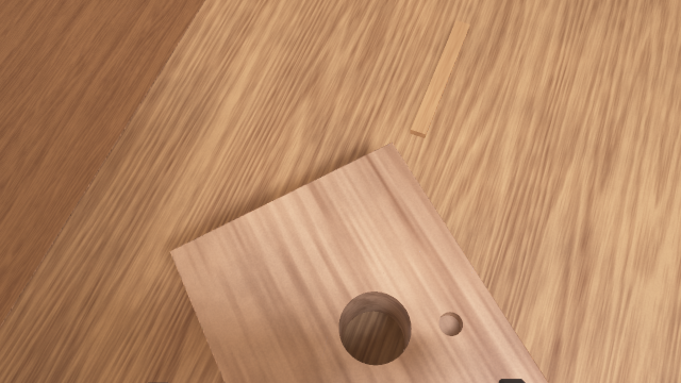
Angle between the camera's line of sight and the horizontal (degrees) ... 66 degrees
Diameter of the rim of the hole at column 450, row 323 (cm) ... 1 cm
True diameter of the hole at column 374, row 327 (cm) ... 3 cm
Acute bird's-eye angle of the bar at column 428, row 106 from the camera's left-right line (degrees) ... 67 degrees
